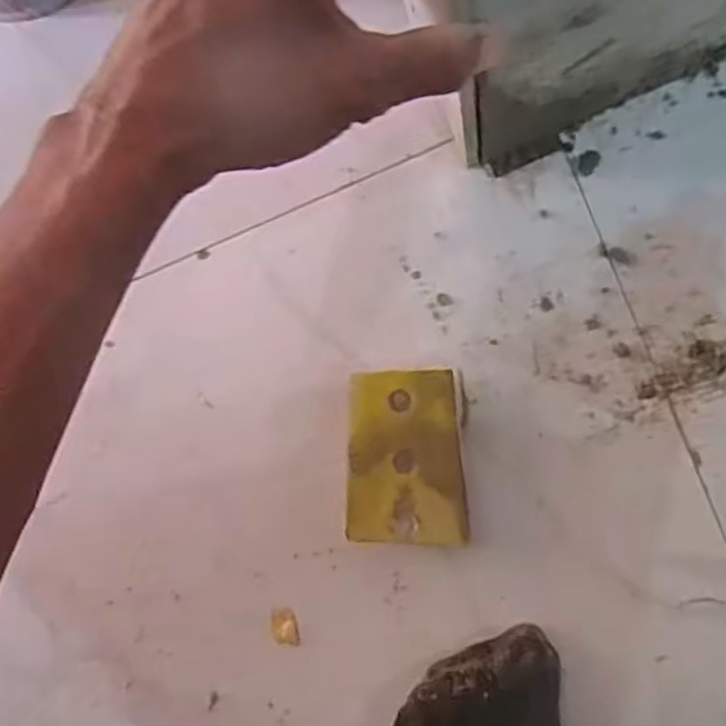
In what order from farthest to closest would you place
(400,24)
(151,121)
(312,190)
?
(312,190) → (400,24) → (151,121)

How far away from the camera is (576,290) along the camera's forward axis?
1.542 feet

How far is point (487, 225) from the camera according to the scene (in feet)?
1.575

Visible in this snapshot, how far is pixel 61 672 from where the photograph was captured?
0.532 meters

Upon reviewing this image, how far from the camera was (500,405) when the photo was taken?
478mm

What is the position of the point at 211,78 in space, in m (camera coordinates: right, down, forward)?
(-0.051, -0.096, 0.254)

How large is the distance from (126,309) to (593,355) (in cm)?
31.0

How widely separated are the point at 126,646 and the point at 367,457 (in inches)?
8.85

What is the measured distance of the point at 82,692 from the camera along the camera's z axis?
52.6cm

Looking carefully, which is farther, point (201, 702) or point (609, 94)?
point (201, 702)

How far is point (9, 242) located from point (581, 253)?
1.114ft

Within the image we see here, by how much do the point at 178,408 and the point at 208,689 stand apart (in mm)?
190

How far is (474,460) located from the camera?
479 millimetres

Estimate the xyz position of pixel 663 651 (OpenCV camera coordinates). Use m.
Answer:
(0.182, 0.175, 0.459)

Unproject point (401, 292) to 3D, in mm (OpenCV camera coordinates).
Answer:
(25, -46, 490)

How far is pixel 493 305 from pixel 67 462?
0.312m

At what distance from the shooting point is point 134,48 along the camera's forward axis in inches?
10.00

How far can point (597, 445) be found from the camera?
0.468m

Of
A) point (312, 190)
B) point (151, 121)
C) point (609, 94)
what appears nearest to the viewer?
point (151, 121)

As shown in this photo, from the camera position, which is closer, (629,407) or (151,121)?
(151,121)

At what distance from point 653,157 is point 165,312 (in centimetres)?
33.1

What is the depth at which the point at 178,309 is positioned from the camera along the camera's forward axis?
0.519 m

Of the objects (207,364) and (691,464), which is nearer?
(691,464)
